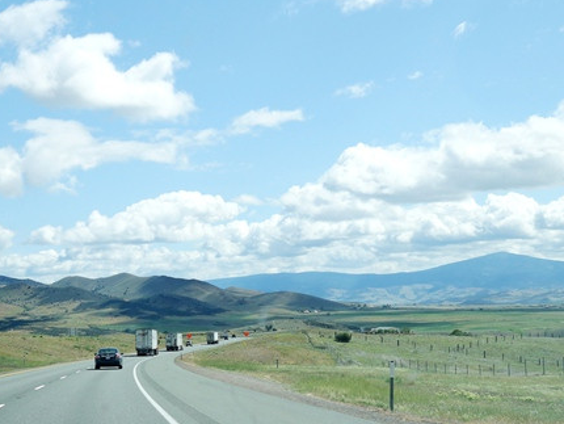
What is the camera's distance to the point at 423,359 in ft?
230

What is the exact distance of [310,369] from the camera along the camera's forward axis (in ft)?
165

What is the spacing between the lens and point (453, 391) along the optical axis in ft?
98.5

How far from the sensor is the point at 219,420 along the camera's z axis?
57.2 feet

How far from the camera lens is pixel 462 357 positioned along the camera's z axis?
72644 millimetres

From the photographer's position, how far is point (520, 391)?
3197cm

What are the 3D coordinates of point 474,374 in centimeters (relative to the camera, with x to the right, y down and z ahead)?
(1075, 916, 4891)

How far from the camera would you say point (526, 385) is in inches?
1463

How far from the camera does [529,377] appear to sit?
147 feet

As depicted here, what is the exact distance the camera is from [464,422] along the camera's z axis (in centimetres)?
1789

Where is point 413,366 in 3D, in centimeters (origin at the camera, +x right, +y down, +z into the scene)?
(902, 1067, 5970)

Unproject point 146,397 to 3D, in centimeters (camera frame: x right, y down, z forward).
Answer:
(-389, 531, 2453)
